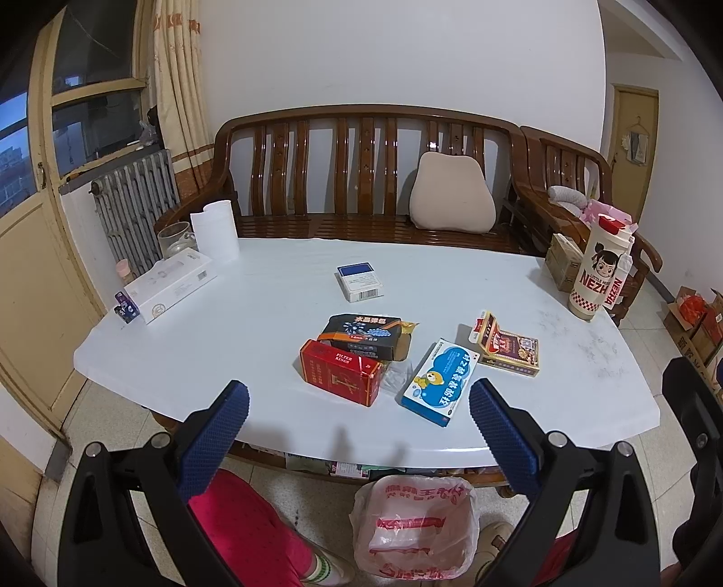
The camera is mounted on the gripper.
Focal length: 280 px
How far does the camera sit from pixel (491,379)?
12.9 in
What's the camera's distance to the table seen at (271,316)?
17.0 in
